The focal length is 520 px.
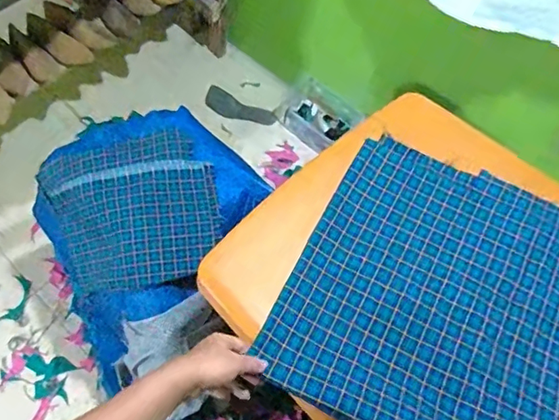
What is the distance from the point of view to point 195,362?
0.49 meters

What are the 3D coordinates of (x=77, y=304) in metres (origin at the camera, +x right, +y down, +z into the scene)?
(-0.537, 0.251, 1.325)

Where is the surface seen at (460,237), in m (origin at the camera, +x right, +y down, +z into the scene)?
(0.237, 0.039, 0.722)

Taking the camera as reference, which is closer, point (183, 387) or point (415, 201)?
point (183, 387)

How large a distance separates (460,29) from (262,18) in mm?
582

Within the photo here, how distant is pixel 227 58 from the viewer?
180.7cm

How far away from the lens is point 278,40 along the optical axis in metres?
1.68

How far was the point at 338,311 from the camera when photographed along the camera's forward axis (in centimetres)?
64.5

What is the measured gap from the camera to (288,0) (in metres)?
1.59

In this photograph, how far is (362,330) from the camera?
637mm

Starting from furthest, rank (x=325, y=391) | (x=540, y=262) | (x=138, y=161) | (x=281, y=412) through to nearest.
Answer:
1. (x=281, y=412)
2. (x=138, y=161)
3. (x=540, y=262)
4. (x=325, y=391)

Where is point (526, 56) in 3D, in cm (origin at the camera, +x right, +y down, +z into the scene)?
(53.1, -32.8, 123.6)

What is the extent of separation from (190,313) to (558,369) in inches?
21.13

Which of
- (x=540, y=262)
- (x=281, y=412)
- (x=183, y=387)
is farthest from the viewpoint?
(x=281, y=412)

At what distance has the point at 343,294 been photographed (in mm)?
657

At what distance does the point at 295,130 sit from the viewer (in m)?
1.68

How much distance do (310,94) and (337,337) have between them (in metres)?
1.20

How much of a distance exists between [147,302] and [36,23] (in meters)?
1.03

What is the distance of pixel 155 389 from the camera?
1.497 ft

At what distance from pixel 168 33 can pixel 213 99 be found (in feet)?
1.01

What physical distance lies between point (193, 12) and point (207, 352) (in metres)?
1.43

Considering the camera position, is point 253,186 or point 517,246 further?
point 253,186

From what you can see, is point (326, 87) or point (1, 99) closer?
point (1, 99)
